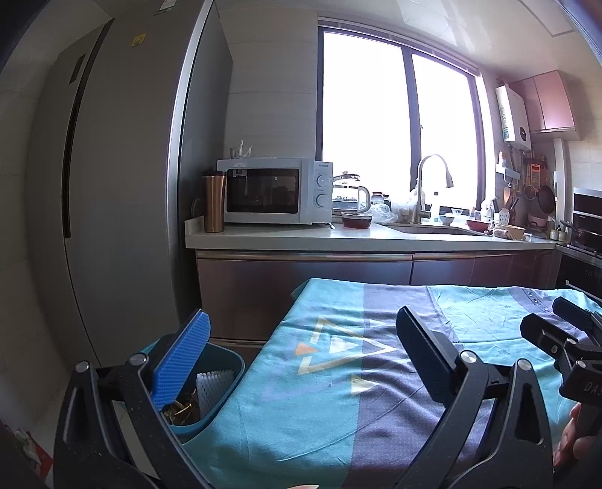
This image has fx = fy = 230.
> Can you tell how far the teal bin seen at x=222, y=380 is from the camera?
31.7 centimetres.
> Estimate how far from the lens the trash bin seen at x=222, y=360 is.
34.9 centimetres.
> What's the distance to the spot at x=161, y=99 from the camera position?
48.0 centimetres.
